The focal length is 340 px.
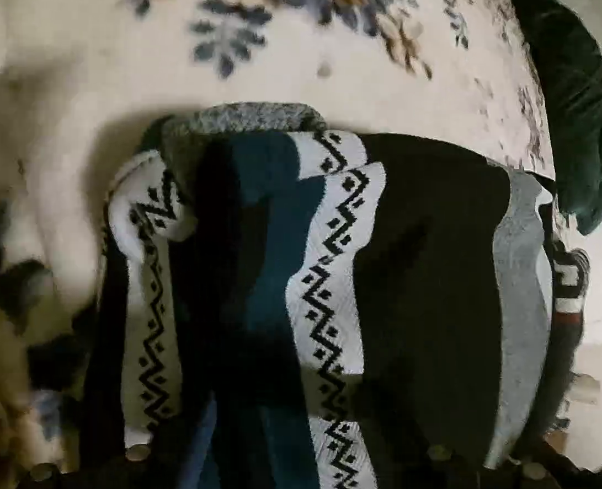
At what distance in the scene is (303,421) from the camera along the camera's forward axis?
0.10m

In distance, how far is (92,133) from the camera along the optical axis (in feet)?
0.31

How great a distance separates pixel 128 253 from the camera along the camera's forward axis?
9.7cm

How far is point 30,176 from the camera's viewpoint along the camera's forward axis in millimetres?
86

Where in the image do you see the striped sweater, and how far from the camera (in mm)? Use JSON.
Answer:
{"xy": [327, 311], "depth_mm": 114}

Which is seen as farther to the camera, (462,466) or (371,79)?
(371,79)

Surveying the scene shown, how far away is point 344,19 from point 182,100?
0.12 m

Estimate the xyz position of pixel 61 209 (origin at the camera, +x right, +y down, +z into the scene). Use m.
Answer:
(-0.079, -0.015, 0.092)

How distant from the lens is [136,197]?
93 mm

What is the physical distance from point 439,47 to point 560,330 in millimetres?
306

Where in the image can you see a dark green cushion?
(575, 145)

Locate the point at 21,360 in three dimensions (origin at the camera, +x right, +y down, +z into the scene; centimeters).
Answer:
(-9.7, 3.6, 8.1)

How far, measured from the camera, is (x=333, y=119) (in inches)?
5.82

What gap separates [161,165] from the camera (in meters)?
0.09

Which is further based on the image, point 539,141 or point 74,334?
point 539,141

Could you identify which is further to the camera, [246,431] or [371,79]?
[371,79]

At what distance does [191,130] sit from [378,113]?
4.38 inches

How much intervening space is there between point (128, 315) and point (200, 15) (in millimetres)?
118

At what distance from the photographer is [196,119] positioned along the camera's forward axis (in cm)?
9.9
